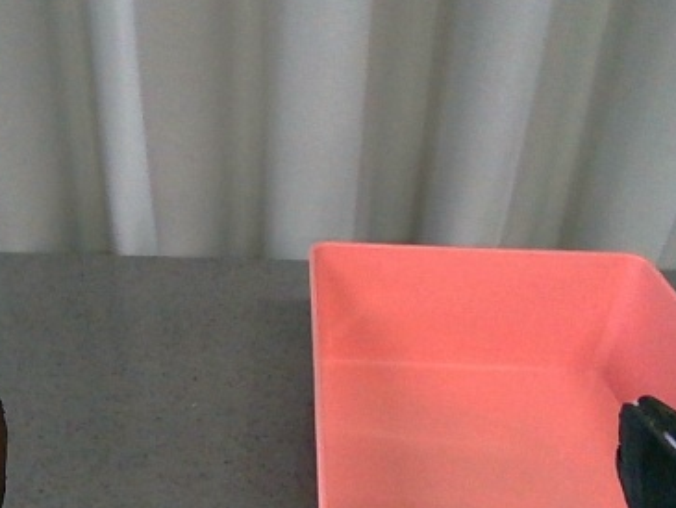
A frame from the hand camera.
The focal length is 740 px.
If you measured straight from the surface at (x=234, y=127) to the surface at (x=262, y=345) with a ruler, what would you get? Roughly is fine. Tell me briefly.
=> About 22 centimeters apart.
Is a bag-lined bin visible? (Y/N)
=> N
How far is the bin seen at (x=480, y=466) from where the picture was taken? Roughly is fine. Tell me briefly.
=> 51 centimeters, roughly.
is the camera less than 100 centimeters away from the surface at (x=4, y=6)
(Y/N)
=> Y
